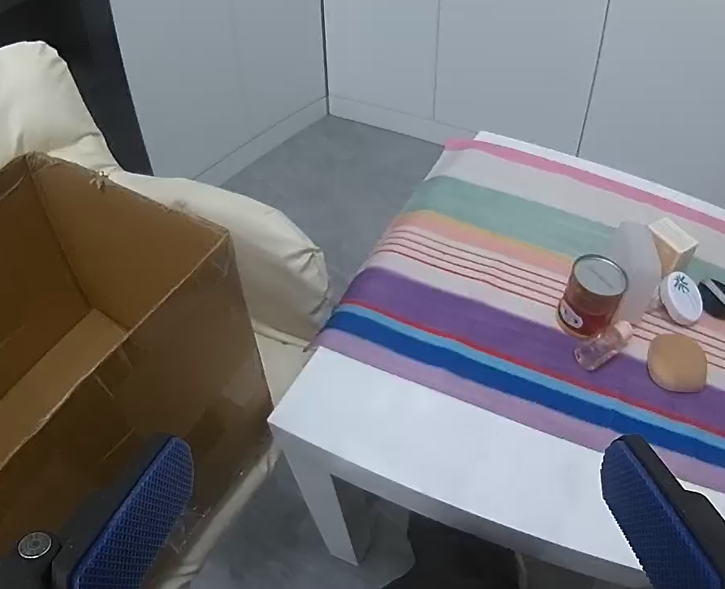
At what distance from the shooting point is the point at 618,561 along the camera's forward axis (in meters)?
0.29

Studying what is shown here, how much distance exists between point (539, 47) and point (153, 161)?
3.449ft

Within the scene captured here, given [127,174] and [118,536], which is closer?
[118,536]

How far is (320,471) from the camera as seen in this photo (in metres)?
0.42

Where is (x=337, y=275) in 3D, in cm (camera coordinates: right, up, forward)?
(-5.8, 4.4, 115.2)

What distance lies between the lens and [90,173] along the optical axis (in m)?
0.34

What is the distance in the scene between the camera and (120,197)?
0.33 metres

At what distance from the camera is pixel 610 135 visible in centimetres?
118.0

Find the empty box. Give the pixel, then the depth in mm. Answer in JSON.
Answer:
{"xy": [35, 333], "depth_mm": 468}

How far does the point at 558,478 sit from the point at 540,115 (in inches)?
46.59

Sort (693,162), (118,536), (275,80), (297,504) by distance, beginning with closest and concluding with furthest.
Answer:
(118,536) → (297,504) → (693,162) → (275,80)

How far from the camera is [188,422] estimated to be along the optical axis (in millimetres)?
303

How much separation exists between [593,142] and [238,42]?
40.21 inches

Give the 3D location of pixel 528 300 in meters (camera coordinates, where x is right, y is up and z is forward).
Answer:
(0.162, -0.006, 0.468)

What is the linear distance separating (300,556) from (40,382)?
0.48m

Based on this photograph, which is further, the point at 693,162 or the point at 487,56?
the point at 487,56

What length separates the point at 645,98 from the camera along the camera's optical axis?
105.2 centimetres

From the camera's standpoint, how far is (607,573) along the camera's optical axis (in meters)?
0.30
